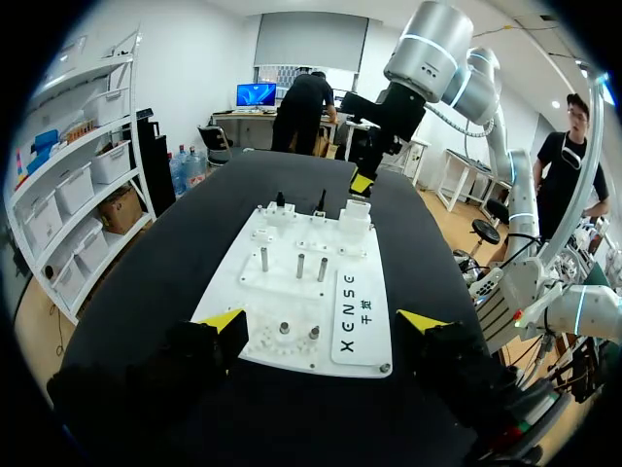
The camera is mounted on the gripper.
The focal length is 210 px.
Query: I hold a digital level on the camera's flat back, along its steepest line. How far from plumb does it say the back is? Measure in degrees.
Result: 36
